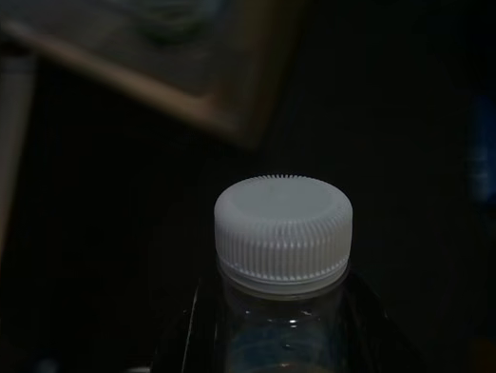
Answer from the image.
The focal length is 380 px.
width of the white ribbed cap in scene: 1.1 inches
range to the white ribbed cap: 2.7 inches
